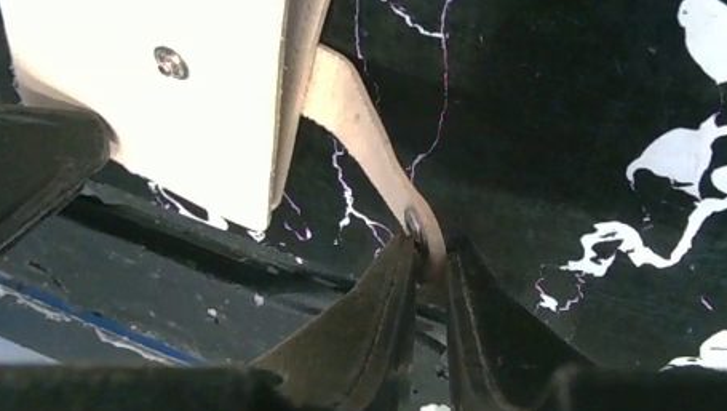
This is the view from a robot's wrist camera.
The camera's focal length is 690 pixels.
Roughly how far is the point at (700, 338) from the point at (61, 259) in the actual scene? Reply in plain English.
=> Going straight from the point at (700, 338) to the point at (61, 259) covers 23.9 cm.
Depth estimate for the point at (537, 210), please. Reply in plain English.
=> Seen from the camera, the point at (537, 210) lies at a depth of 16.1 cm.
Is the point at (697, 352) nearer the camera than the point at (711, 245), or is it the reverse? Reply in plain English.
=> Of the point at (697, 352) and the point at (711, 245), the one in front from the camera's view is the point at (711, 245).
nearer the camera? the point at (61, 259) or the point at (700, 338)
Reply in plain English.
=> The nearer to the camera, of the point at (61, 259) and the point at (700, 338), is the point at (700, 338).
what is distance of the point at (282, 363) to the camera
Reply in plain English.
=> The z-distance from the camera to the point at (282, 363) is 8.3 cm.
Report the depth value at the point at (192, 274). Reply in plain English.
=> From the lens, the point at (192, 274) is about 25.9 cm away.
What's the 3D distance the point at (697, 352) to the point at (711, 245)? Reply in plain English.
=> The vector from the point at (697, 352) to the point at (711, 245) has a length of 3.9 cm.
